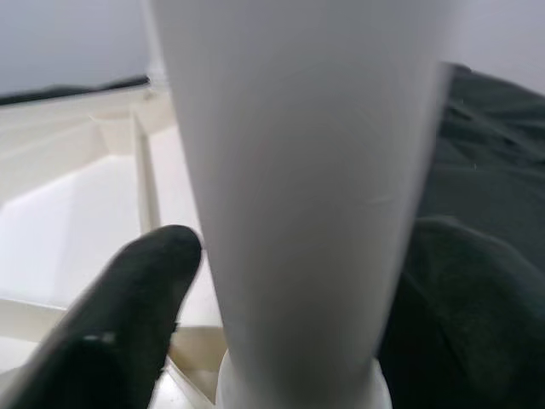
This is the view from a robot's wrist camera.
What's the length of the vector from point (505,144) to point (91,290)? In cm, please. Tell me briefly. Going straight from point (505,144) to point (91,290) covers 38.4cm.
Point (479,146) vs point (366,363): is the first one nearer the camera? No.
So how far is point (358,396) from point (161,354)? In cm, please. Tell me briefly. Going straight from point (358,396) to point (161,354) covers 4.7cm.
is point (91,290) nearer to camera compared to point (505,144) Yes.
How far is point (358,396) from where the picture was taken? In cm, please. Tell me briefly. Point (358,396) lies at roughly 8.0cm from the camera.
How far is point (501,307) from where the picture was taken? In cm, please. Tell me briefly. The z-distance from the camera to point (501,307) is 6.5cm.
How far from the camera would you say point (161,354) is? In cm, please. Tell me briefly. Point (161,354) appears at a camera distance of 6.5cm.
